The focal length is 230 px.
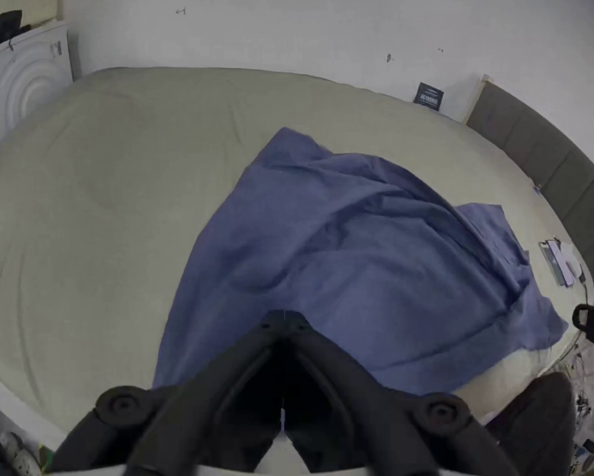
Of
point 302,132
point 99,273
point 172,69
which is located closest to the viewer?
point 99,273

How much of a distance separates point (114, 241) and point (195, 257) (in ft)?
0.352

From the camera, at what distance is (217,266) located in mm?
219

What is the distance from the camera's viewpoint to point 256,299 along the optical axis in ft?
0.685

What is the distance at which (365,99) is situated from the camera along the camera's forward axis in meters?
0.739

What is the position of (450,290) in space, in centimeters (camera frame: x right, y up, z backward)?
(18.2, -6.6, -23.5)

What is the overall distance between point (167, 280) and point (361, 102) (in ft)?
2.580

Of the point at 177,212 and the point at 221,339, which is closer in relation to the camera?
the point at 221,339

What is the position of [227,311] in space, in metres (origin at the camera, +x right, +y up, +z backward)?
(-0.062, -0.067, -0.196)

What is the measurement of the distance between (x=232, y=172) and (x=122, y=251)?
18.2 cm

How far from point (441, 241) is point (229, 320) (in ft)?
0.891

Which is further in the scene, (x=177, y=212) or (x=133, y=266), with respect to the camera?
(x=177, y=212)

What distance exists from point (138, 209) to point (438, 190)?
516 millimetres

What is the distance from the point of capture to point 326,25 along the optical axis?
2.288 ft

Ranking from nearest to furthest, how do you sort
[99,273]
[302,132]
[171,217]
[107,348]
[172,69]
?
1. [107,348]
2. [99,273]
3. [171,217]
4. [302,132]
5. [172,69]

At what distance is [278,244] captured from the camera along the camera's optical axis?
0.240 metres

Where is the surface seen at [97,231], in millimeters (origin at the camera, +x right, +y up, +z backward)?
(-241, 2, -212)

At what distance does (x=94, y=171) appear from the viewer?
0.262 meters

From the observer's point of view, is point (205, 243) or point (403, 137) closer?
point (205, 243)

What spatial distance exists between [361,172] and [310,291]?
7.15 inches

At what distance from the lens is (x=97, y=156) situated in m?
0.282

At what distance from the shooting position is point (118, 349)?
6.09 inches

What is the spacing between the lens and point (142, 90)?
1.566ft
